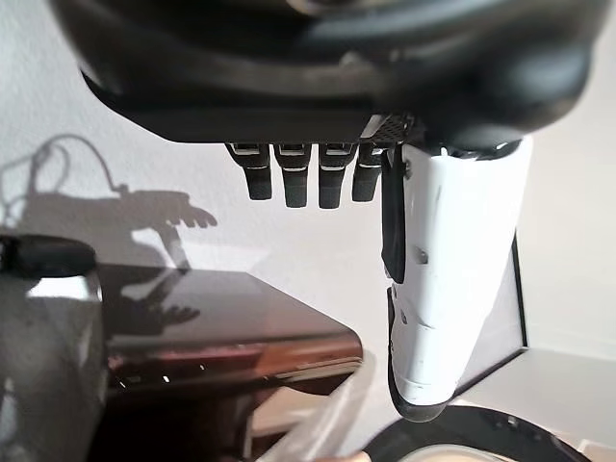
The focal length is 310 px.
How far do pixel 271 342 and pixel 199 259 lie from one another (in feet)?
1.227

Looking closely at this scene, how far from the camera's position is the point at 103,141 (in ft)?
1.777

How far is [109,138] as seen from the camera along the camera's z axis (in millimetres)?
547

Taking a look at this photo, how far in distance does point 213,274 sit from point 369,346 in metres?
0.519

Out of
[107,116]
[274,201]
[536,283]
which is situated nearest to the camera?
[107,116]

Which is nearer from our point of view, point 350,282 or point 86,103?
point 86,103

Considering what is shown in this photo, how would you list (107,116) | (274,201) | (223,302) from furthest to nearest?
(274,201), (107,116), (223,302)

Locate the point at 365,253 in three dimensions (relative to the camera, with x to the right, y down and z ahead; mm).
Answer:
(143, 75, 904)

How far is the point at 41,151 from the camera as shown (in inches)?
19.31

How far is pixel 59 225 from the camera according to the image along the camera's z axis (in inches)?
19.50

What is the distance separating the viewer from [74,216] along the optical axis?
1.665 feet

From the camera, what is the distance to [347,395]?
2.671 feet

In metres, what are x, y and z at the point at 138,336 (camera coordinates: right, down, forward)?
(-0.147, 0.090, 0.258)

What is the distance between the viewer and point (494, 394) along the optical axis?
1060mm

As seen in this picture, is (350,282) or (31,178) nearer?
(31,178)

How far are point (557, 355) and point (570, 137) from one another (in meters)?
0.927

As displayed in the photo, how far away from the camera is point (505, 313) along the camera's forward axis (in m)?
1.412

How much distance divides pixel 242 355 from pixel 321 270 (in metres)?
0.538

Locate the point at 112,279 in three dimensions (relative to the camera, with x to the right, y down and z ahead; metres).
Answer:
(-0.282, 0.071, 0.431)

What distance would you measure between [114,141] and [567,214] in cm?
157.1

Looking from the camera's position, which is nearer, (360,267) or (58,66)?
(58,66)

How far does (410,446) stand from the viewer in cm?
46.8

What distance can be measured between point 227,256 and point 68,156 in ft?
1.043
